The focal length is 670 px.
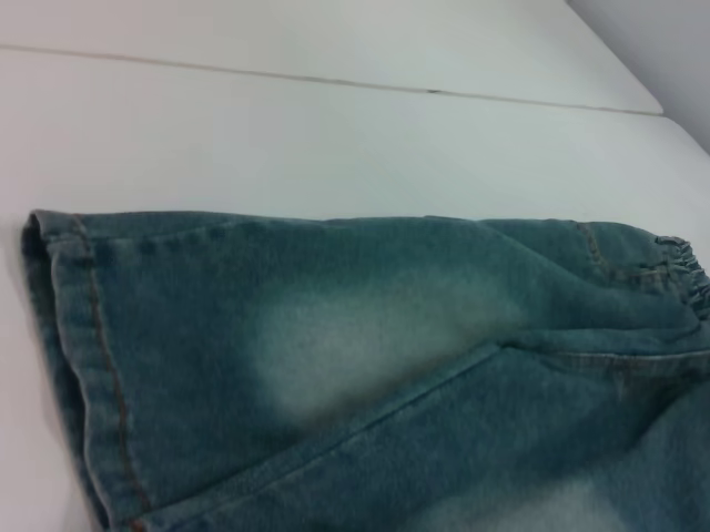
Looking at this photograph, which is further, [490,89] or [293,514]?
[490,89]

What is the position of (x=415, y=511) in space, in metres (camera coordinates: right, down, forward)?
(0.029, 0.103, 0.288)

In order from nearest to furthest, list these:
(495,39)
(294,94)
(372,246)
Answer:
(372,246) < (294,94) < (495,39)

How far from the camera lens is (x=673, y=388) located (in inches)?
17.10

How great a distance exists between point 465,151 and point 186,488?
14.86 inches

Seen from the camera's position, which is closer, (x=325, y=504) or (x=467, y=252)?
(x=325, y=504)

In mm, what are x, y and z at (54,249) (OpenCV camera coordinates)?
(-123, -8, 286)

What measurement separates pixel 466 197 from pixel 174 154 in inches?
8.85

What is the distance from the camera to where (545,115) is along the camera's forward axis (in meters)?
0.68

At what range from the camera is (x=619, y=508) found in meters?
0.36

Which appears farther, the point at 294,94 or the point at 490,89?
the point at 490,89

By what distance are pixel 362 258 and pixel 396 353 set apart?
0.05m

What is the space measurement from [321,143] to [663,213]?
39.3cm

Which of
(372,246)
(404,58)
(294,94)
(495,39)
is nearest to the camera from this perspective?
(372,246)

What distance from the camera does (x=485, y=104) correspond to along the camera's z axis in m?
0.63

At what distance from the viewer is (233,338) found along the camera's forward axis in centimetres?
31.3

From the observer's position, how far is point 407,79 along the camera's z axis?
1.903 feet

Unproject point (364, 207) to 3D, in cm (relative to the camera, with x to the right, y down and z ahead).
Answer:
(1.1, -4.0, 43.4)

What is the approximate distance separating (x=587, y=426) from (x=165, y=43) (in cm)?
34.6

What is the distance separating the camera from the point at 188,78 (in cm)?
42.7

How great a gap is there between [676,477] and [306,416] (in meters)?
0.23

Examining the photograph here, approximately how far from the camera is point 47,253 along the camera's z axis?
293mm

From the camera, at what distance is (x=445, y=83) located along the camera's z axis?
61.2cm
